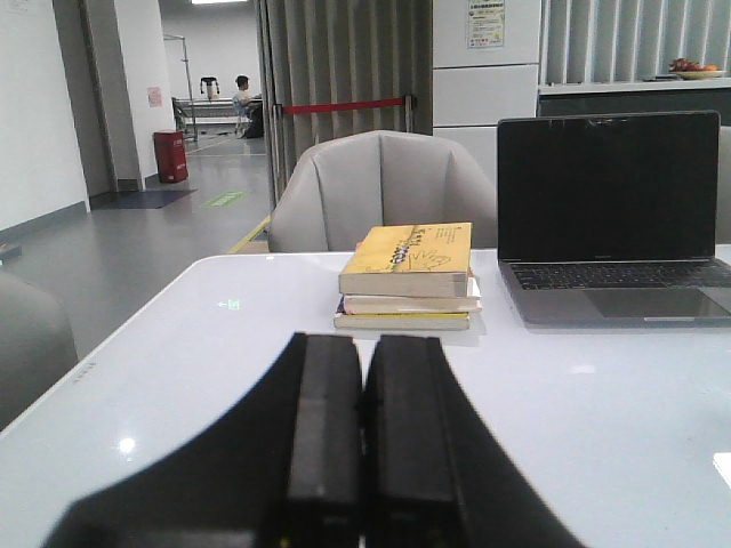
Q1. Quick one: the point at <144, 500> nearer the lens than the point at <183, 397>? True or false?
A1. true

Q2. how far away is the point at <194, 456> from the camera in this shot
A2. Along the camera's viewing axis, the point at <194, 456> is 75 millimeters out.

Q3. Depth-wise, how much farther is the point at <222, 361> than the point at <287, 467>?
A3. The front-to-back separation from the point at <287, 467> back to the point at <222, 361> is 507 millimeters.

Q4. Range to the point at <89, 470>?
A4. Looking through the camera, the point at <89, 470> is about 422 millimeters away.

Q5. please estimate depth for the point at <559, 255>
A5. In camera coordinates, the point at <559, 255> has a depth of 814 millimeters.

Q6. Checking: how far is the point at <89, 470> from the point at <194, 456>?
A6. From the point at <89, 470> to the point at <194, 456> it is 417 millimeters.

